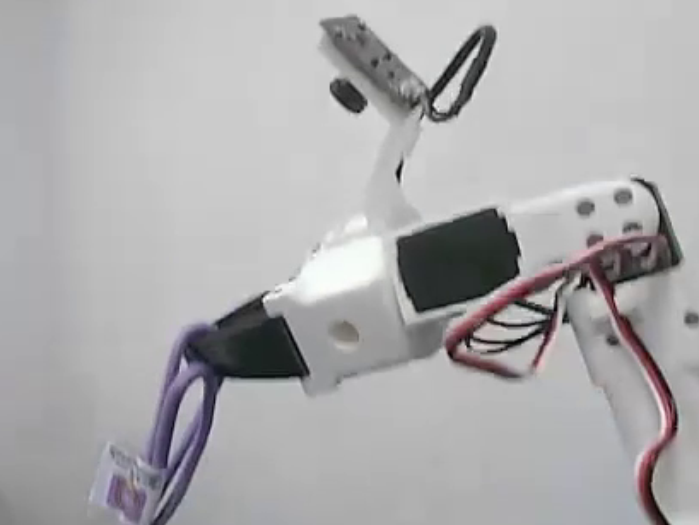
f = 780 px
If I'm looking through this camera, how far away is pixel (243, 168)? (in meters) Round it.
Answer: 1.4 m
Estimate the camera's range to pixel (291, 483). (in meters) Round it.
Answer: 1.3 m
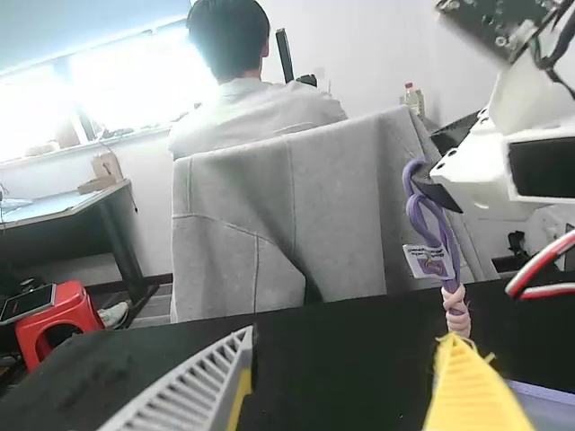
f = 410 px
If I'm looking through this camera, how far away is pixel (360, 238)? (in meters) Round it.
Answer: 0.7 m
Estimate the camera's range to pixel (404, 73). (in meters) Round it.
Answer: 2.0 m
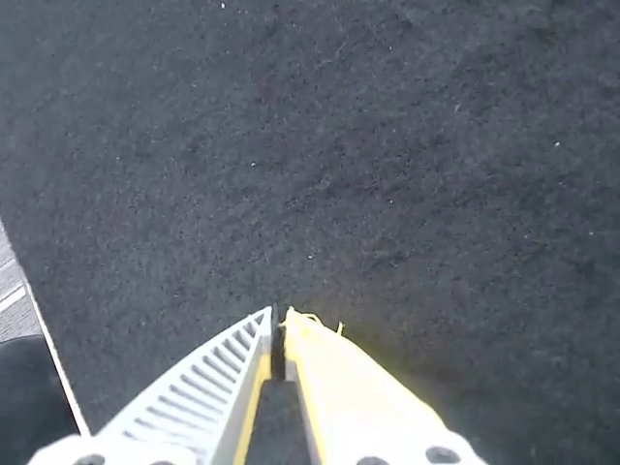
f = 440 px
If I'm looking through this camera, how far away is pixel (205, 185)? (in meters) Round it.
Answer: 0.2 m
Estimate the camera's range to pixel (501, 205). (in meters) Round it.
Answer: 0.2 m
